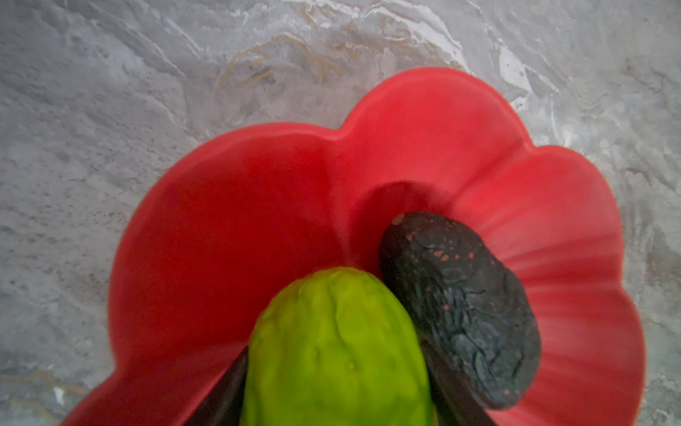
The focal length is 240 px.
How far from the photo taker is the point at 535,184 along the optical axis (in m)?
0.119

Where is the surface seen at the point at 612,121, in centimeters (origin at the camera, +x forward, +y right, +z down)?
(20.7, 22.5, -7.1)

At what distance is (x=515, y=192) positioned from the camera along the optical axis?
122mm

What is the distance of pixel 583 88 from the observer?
0.641 ft

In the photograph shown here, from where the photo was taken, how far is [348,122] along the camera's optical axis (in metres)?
0.082

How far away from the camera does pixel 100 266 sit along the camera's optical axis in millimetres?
100

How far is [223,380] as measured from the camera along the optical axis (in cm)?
6.8

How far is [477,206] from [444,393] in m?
0.092

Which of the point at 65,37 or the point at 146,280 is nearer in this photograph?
the point at 146,280

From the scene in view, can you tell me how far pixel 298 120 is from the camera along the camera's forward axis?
0.126 metres

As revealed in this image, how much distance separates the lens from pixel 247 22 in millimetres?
118

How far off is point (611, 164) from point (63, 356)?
368 millimetres

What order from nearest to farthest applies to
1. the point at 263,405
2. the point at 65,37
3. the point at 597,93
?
the point at 263,405 → the point at 65,37 → the point at 597,93

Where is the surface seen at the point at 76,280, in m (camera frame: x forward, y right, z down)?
(0.098, -0.109, 0.026)

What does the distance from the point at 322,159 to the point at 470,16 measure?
0.154 metres

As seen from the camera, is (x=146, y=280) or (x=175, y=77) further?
(x=175, y=77)

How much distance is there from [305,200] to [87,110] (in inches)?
3.84
